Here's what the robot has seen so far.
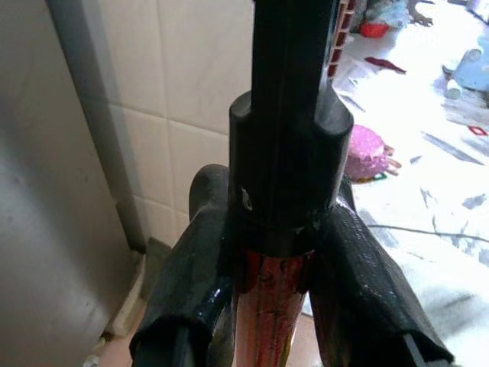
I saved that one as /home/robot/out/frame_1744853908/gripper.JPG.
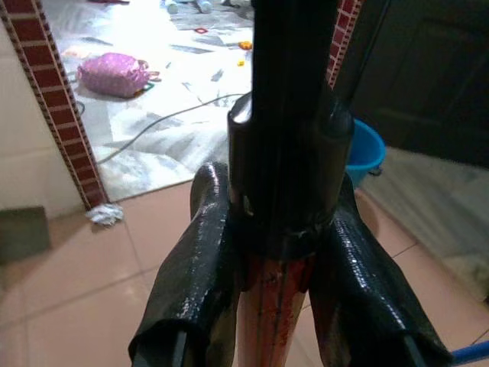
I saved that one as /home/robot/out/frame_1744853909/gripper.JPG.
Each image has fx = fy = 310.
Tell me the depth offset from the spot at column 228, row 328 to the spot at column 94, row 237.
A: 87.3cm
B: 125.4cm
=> A
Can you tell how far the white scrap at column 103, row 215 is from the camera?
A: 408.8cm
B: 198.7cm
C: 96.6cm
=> C
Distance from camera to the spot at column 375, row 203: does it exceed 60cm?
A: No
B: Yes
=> B
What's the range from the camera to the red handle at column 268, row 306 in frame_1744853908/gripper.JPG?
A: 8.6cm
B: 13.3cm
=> A
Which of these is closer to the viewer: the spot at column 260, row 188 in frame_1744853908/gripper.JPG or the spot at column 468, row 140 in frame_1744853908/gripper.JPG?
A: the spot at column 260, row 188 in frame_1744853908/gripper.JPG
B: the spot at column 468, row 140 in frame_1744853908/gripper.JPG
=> A
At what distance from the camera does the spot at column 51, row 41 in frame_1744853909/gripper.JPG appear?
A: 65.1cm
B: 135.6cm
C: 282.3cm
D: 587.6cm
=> A
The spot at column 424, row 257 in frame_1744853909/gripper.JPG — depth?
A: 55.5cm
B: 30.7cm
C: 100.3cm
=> C
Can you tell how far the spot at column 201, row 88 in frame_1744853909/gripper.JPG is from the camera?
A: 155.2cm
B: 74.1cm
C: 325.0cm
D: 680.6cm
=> A
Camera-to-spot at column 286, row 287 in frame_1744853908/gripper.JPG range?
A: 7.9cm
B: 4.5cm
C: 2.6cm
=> A
